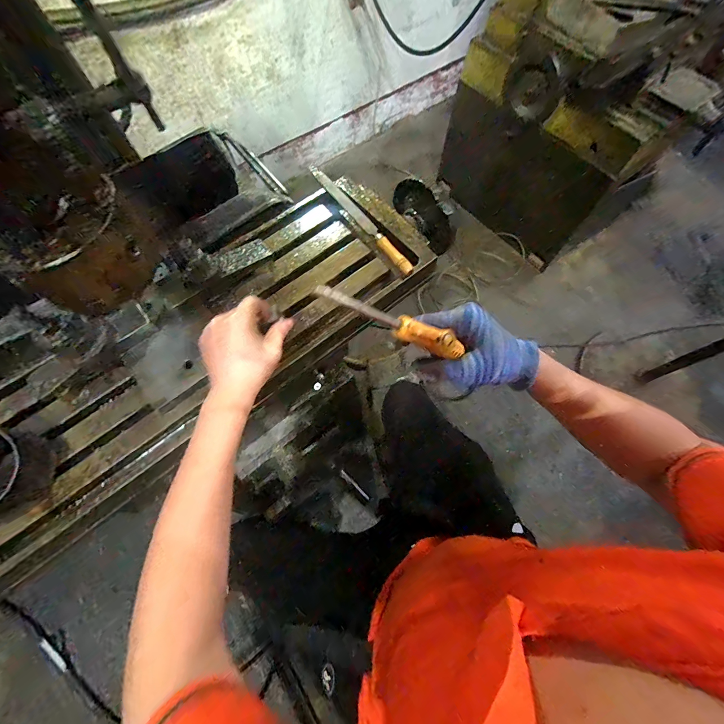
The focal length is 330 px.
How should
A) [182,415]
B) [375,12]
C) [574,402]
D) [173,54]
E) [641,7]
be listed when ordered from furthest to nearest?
[375,12] → [173,54] → [641,7] → [182,415] → [574,402]

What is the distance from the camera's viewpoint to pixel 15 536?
1.220 ft

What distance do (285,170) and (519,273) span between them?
4.272 ft

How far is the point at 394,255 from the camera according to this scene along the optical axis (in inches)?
20.30

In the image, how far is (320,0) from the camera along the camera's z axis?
1.260 m

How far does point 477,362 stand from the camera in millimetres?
298

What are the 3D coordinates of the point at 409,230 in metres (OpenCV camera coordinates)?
(0.079, -0.217, 0.552)

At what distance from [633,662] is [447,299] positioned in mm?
1509

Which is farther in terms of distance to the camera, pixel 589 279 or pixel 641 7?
pixel 589 279

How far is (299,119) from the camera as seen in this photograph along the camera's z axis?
1.597 metres

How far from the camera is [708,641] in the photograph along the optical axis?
0.153m

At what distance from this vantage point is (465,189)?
1.762 metres

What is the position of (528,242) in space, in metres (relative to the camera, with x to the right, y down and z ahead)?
(0.823, -0.591, 1.652)

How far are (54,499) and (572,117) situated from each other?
1.619 metres

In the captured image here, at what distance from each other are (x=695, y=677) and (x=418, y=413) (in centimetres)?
54.4

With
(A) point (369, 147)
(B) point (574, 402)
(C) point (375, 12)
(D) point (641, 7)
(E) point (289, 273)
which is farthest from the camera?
(A) point (369, 147)

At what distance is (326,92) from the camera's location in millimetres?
1565

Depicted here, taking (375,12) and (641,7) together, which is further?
(375,12)

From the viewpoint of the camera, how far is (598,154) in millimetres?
1119

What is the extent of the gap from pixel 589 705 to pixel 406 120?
223.4 cm

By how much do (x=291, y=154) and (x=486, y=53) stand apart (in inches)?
37.22

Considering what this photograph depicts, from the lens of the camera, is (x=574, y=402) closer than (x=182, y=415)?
Yes

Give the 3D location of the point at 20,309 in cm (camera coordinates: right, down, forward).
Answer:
(-36.8, -5.6, 35.9)
